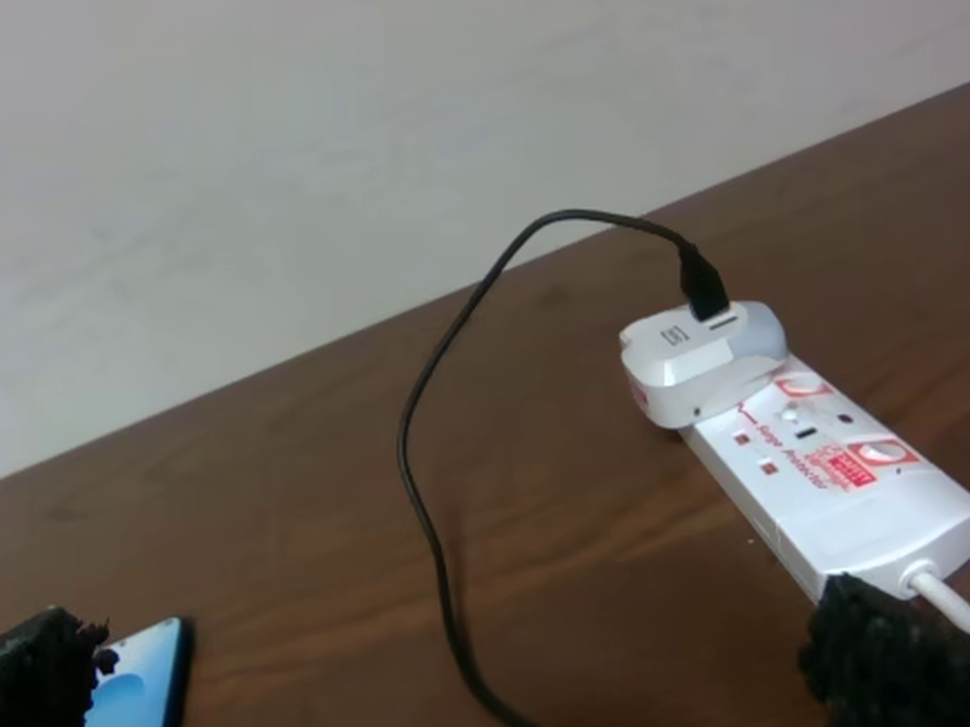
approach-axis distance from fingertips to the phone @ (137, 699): 17.7 centimetres.
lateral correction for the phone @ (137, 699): Left.
